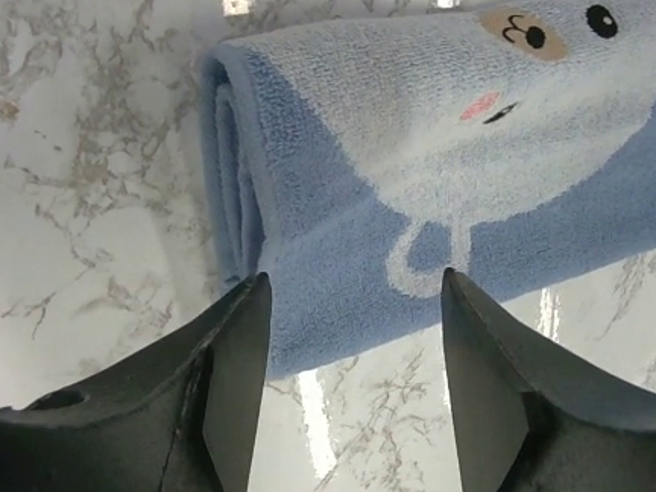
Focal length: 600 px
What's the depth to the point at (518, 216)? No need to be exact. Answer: 24 centimeters
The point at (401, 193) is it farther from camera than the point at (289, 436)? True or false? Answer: false
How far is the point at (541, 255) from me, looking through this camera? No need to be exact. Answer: 24 centimeters
